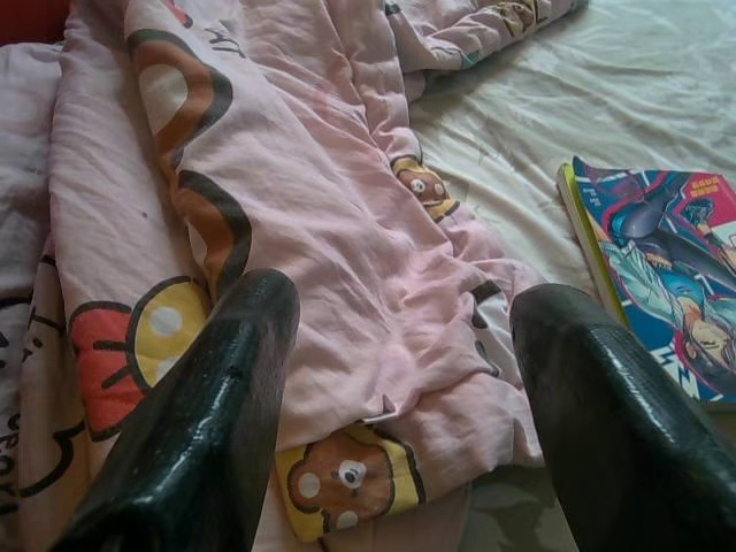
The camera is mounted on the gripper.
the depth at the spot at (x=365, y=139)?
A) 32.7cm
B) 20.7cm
A) 32.7cm
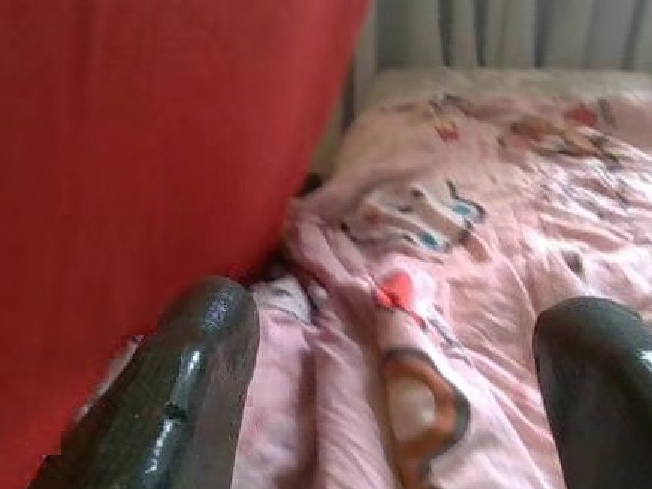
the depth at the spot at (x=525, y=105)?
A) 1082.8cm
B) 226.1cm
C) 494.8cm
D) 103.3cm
D) 103.3cm
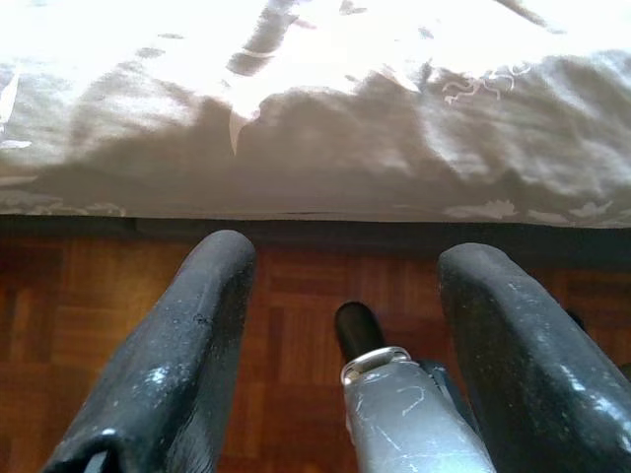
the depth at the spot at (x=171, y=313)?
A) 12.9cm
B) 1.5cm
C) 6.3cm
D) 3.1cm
C) 6.3cm
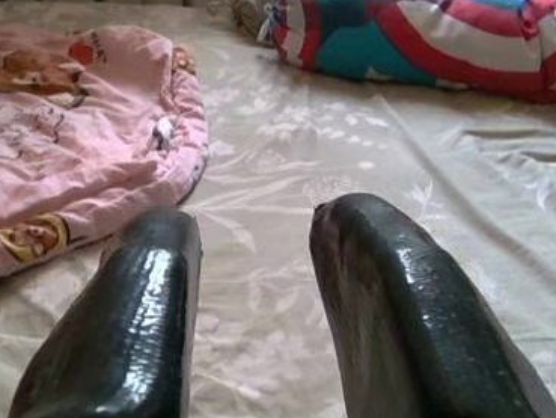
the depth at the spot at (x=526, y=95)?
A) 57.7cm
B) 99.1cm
B) 99.1cm
